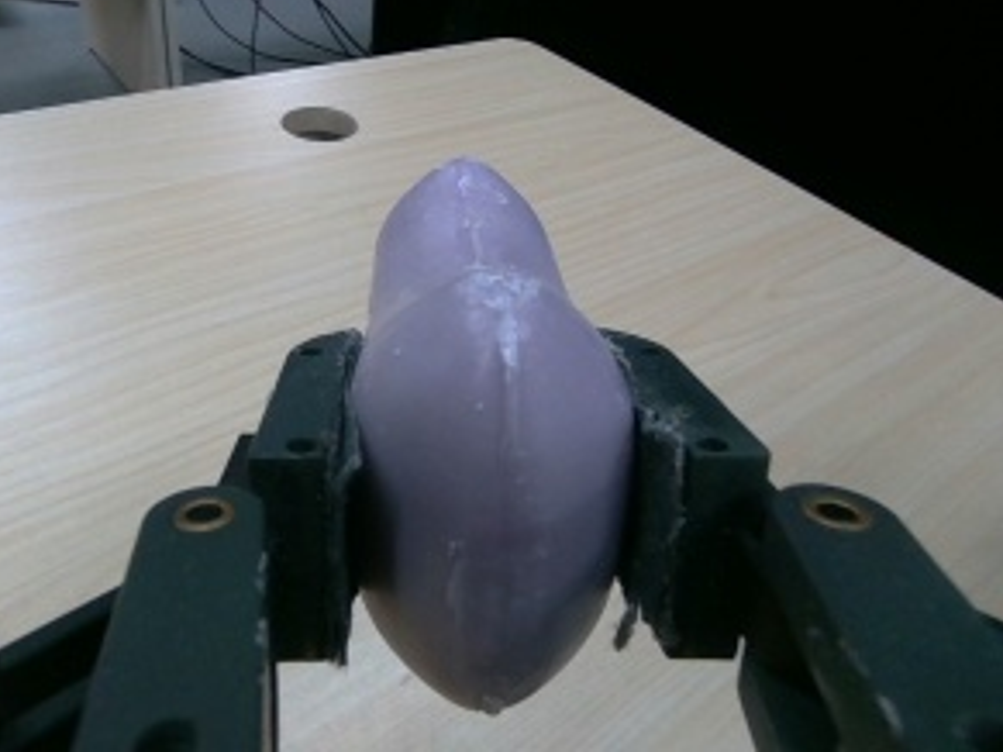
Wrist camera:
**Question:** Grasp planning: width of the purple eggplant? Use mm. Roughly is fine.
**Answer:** approx. 30 millimetres

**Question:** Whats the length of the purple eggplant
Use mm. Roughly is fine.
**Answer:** approx. 74 millimetres

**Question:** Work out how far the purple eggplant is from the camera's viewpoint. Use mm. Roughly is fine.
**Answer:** approx. 73 millimetres

